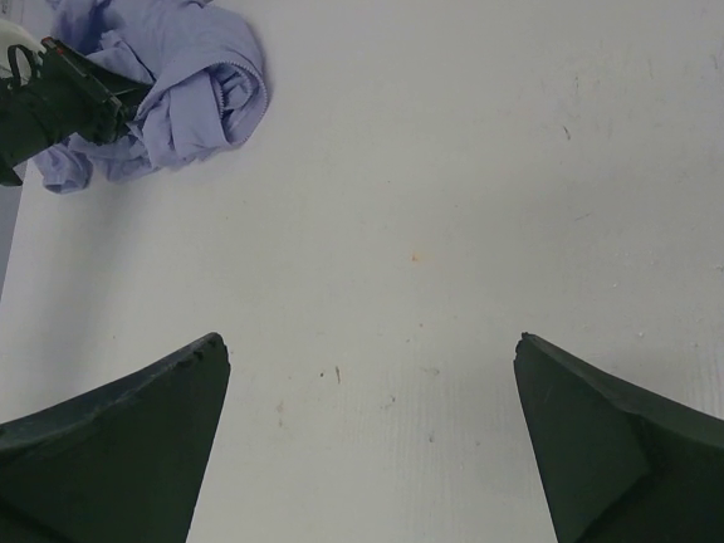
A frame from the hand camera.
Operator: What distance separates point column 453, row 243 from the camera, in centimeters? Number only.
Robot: 39.0
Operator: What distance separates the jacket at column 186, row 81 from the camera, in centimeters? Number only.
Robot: 52.7
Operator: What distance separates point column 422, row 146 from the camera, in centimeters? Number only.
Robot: 42.6
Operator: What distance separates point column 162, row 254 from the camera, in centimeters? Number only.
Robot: 57.4
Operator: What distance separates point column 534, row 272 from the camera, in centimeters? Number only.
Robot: 35.2
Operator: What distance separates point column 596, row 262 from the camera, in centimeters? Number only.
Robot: 33.2
